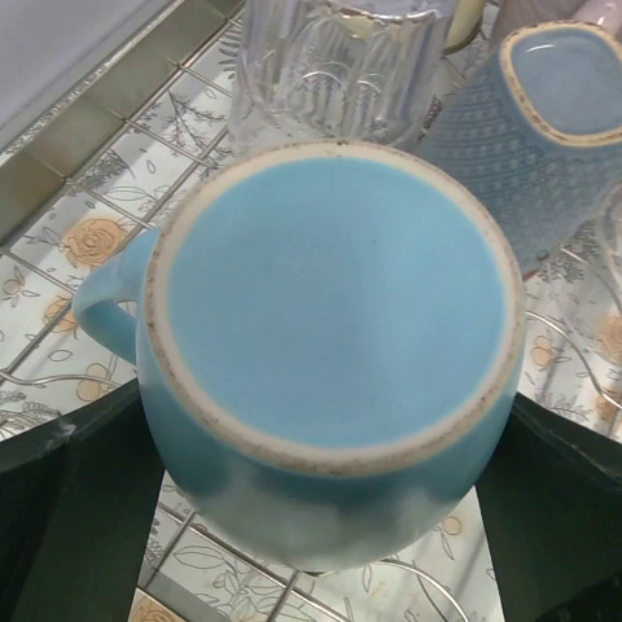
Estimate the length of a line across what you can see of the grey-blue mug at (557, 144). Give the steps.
True size ≈ 5.3 cm
Opposite edges: (484, 65), (604, 194)
Size in pixels = sqrt((604 - 484)^2 + (194 - 65)^2) = 176 px
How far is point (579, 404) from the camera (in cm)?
25.2
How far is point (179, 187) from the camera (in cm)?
26.5
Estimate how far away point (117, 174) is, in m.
0.263
